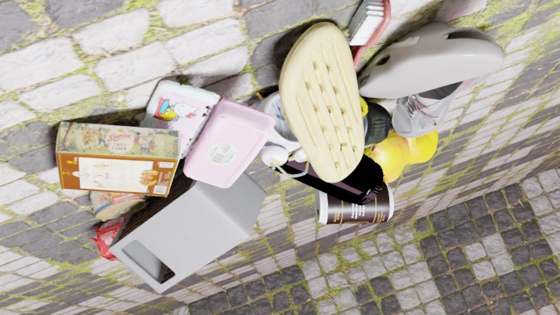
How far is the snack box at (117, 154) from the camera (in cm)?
91.4
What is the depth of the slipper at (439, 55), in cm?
97.6
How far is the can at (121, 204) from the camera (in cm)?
115.0
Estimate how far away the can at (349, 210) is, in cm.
126.2
